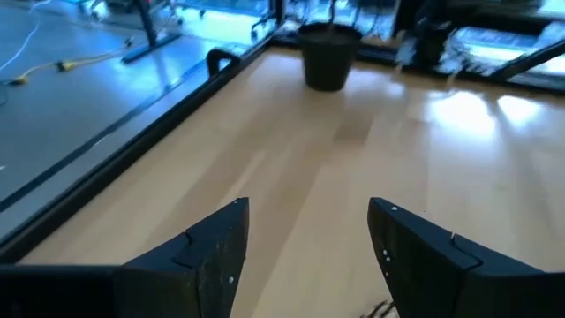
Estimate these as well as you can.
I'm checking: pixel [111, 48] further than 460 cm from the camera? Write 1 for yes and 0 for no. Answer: 0
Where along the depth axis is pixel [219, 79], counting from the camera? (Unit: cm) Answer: 55.5 cm.
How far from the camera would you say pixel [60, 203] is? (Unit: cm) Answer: 32.3 cm.
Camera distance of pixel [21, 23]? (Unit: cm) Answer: 353.8 cm.
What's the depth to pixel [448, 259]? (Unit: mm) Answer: 63 mm.
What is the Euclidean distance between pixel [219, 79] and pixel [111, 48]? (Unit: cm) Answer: 320.9 cm.
